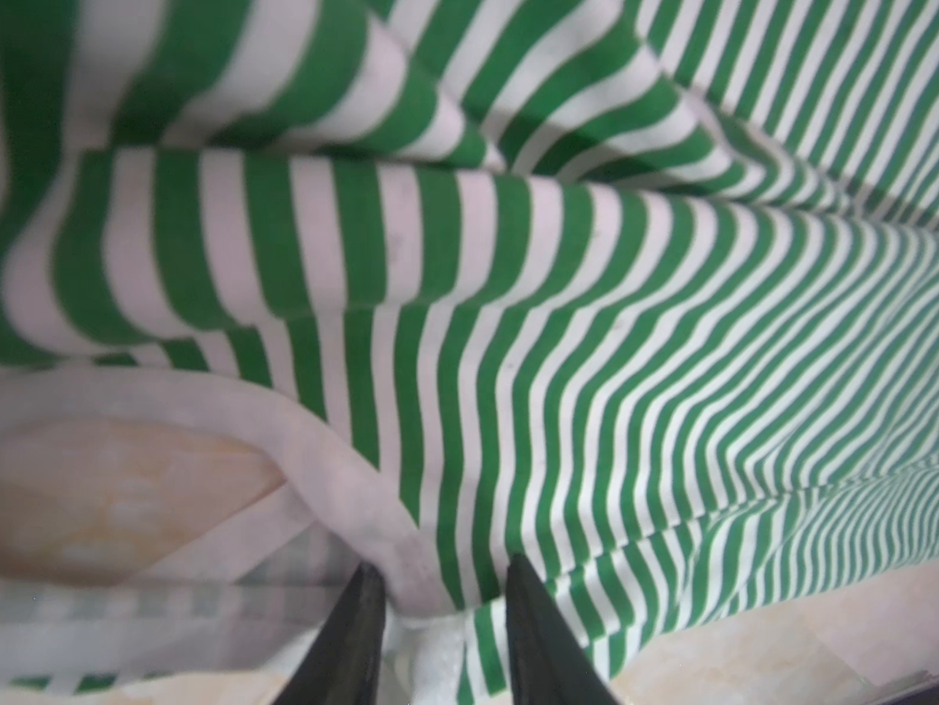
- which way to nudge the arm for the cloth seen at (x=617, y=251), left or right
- Right.
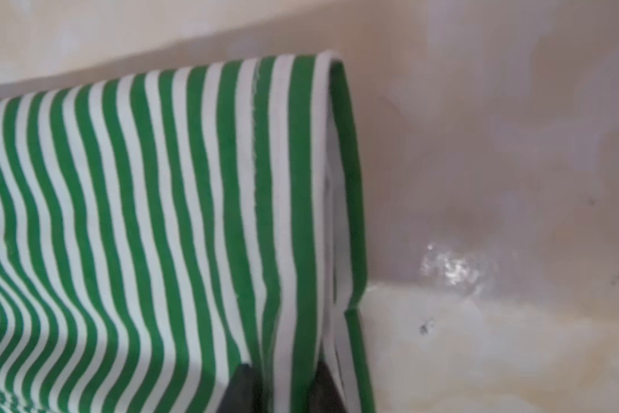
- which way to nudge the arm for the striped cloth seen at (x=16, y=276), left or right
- Left.
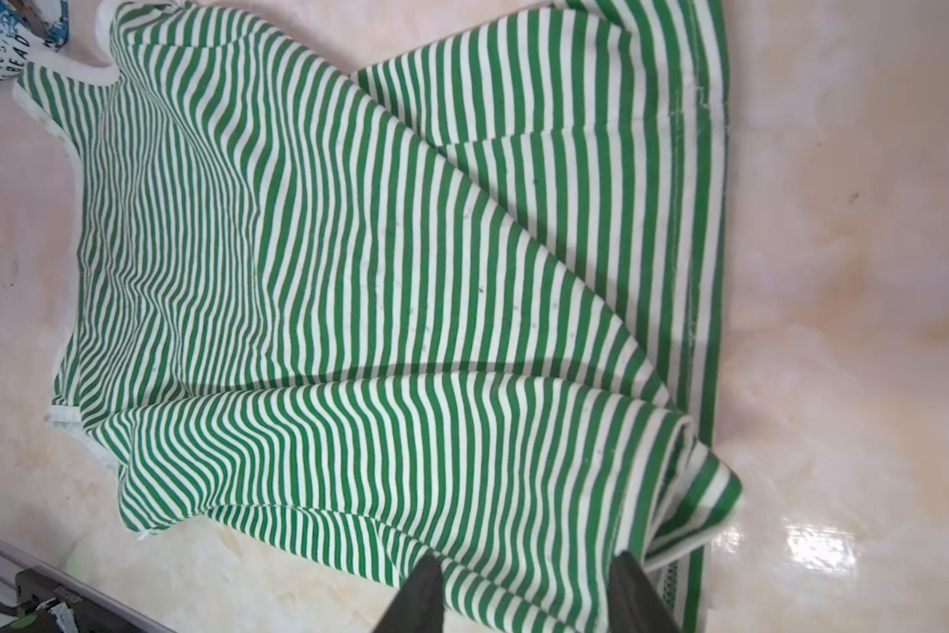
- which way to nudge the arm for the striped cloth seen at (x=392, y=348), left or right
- Left.
